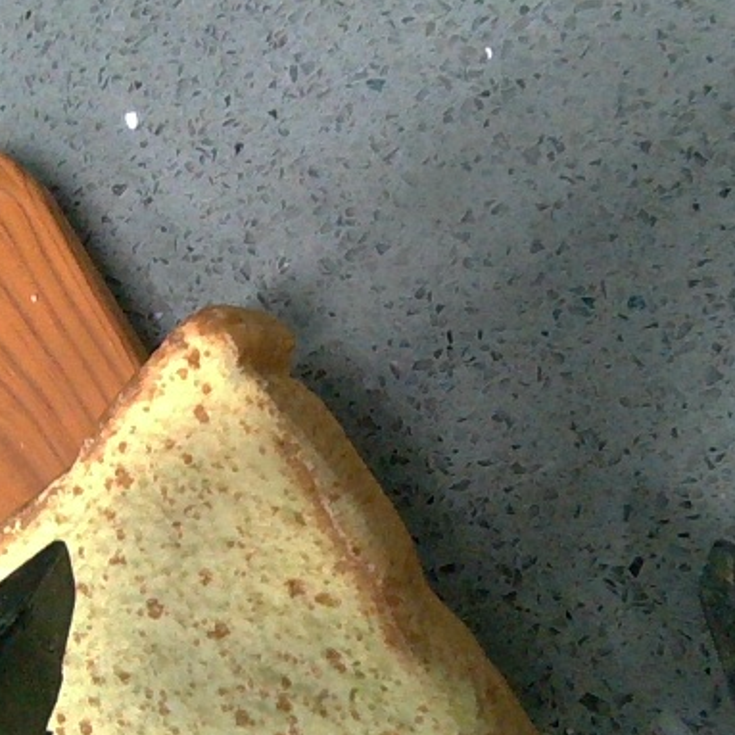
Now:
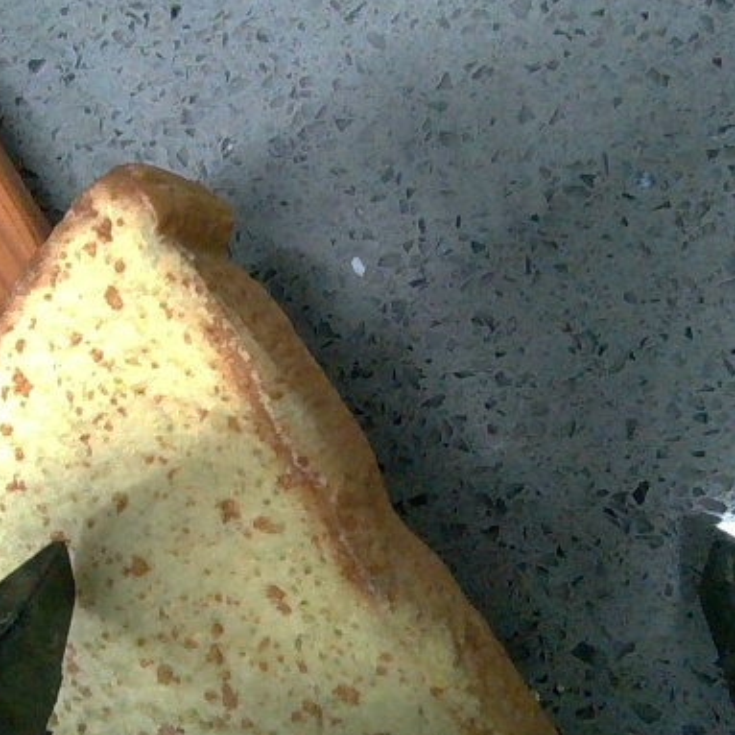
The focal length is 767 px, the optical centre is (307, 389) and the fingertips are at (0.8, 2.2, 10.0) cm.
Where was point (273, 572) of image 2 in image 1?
[331, 638]
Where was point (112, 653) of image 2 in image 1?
[197, 699]
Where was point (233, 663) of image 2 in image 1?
[298, 710]
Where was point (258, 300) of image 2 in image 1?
[316, 413]
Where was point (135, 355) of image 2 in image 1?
[219, 461]
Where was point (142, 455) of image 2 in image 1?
[225, 540]
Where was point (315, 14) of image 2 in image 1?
[358, 155]
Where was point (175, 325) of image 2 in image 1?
[252, 438]
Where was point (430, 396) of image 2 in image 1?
[457, 481]
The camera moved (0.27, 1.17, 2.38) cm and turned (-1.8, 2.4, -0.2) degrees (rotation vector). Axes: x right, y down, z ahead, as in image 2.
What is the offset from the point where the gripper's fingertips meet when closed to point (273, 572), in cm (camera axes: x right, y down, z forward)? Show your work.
In image 1: (331, 638)
Lens distortion: small
Without the rotation = (331, 638) rotated by (1.8, -2.4, 0.2) degrees = (298, 612)
Disparity in y = 612 - 572 = 40 px
Pixels from centre = 612 - 389 = 223 px
Depth = (focal length * move down - pixels from centre * move ahead) / disparity = (767 * 1.17 - 223 * 2.38) / 40 = (897.39 - 530.74) / 40 = 366.65 / 40 = 9.2 cm
Right of the camera = (x - centre x) * depth / focal length = (273 - 307) * 9.2 / 767 = -0.4 cm
Down from the camera = (y - centre y) * depth / focal length = (572 - 389) * 9.2 / 767 = 2.2 cm
From the fingertips = (right, down, depth) - fingertips = (-0.4, 2.2, 9.2) - (0.8, 2.2, 10.0) = (-1.2, 0.0, -0.8) cm
Between the fingers? yes
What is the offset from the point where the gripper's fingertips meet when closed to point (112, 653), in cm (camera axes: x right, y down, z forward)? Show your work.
In image 1: (197, 699)
Lens distortion: small
Without the rotation = (197, 699) rotated by (1.8, -2.4, 0.2) degrees = (164, 673)
Disparity in x = 164 - 112 = 52 px
Pixels from centre = 164 - 307 = -143 px
Depth = (focal length * move right - pixels from centre * move ahead) / disparity = (767 * 0.27 - (-143) * 2.38) / 52 = (207.09 - (-340.34)) / 52 = 547.43 / 52 = 10.5 cm
Right of the camera = (x - centre x) * depth / focal length = (112 - 307) * 10.5 / 767 = -2.7 cm
Down from the camera = (y - centre y) * depth / focal length = (653 - 389) * 10.5 / 767 = 3.6 cm
From the fingertips = (right, down, depth) - fingertips = (-2.7, 3.6, 10.5) - (0.8, 2.2, 10.0) = (-3.5, 1.4, 0.5) cm
Between the fingers? maybe
